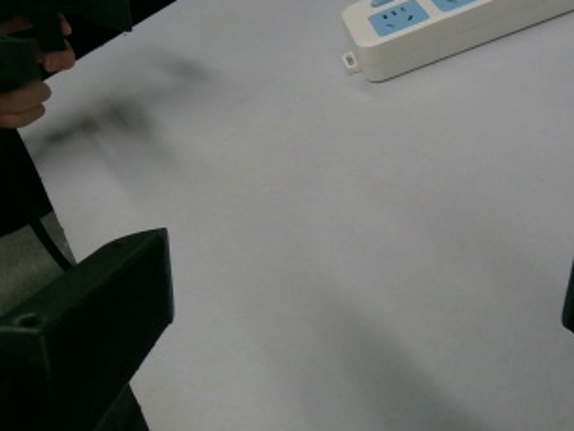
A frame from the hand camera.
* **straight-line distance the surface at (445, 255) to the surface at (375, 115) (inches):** 4.5
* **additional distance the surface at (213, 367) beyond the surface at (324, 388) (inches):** 1.0
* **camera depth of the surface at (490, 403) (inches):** 5.4
